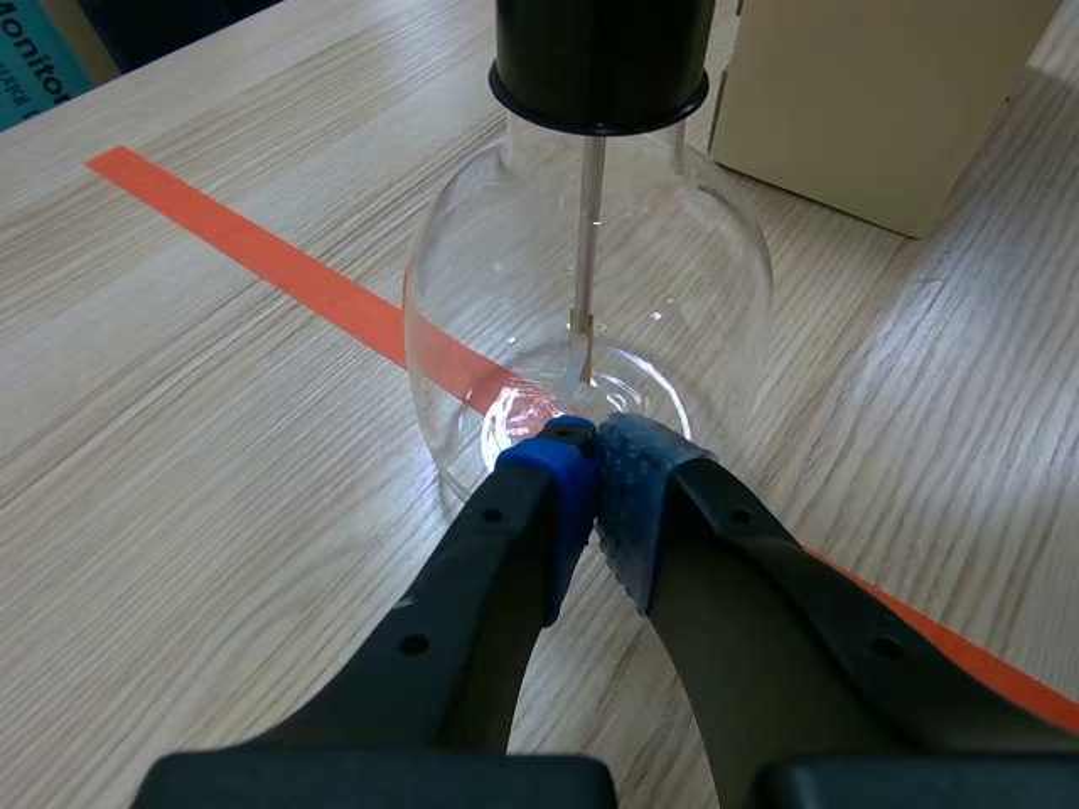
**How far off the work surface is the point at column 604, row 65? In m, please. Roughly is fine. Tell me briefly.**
Its height is 0.12 m.

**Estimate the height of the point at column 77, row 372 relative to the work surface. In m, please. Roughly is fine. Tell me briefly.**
Its height is 0.00 m.

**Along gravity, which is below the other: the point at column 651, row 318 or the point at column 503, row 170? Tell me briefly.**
It's the point at column 651, row 318.

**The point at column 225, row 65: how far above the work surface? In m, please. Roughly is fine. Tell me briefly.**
It's 0.00 m up.

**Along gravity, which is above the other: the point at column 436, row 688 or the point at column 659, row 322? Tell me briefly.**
The point at column 436, row 688 is higher.

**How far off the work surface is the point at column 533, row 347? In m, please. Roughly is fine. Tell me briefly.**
It's 0.07 m up.

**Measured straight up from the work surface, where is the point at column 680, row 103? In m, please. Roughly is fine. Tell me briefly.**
Its height is 0.11 m.

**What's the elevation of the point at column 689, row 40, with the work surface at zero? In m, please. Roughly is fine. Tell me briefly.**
It's 0.12 m up.

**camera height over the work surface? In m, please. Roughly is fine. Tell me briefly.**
The camera is at 0.18 m.

